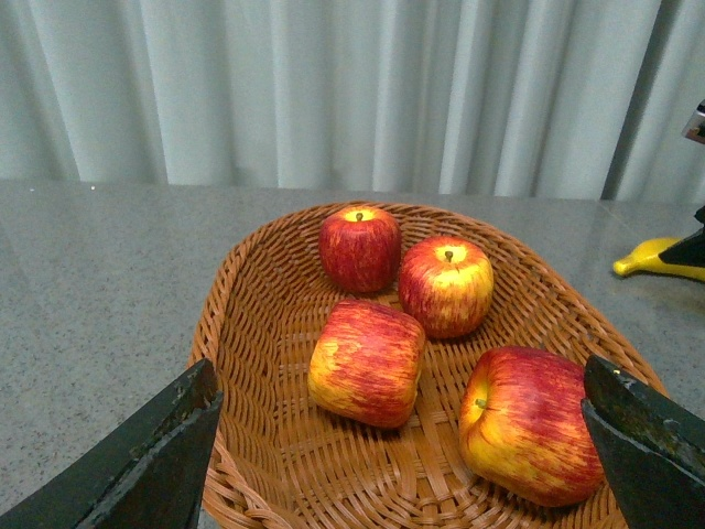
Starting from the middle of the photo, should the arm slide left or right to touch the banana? right
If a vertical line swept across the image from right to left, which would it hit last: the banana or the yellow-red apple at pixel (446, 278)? the yellow-red apple
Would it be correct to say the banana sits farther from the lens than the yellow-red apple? yes
